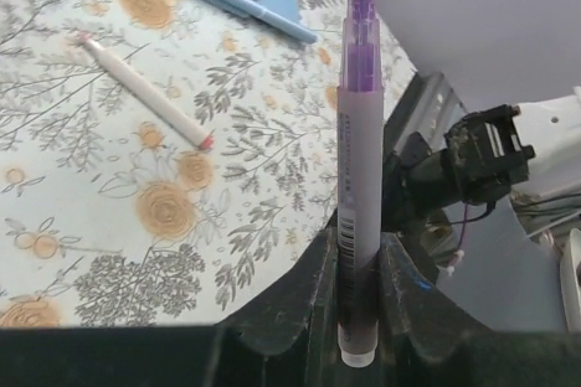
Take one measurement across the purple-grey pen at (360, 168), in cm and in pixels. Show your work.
Actual size ≈ 1.1 cm
Edge pixels: (337, 168), (381, 168)
Apparent size = 381 - 337 = 44 px
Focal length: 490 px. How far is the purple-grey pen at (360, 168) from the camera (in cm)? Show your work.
Depth = focal length · actual size / apparent size = 490 · 1.1 / 44 = 12.2 cm
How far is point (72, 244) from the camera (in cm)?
27.1
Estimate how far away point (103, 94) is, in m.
0.321
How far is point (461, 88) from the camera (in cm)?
79.5
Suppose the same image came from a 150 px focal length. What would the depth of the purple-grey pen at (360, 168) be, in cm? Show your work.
Depth = focal length · actual size / apparent size = 150 · 1.1 / 44 = 3.8 cm
